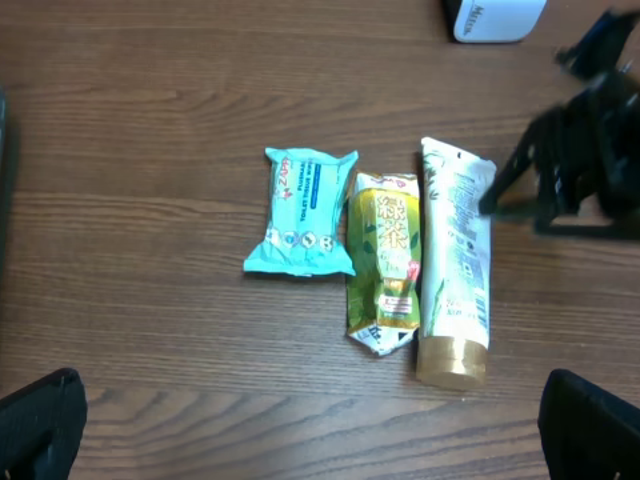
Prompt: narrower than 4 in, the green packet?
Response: yes

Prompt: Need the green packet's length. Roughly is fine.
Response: 6 in

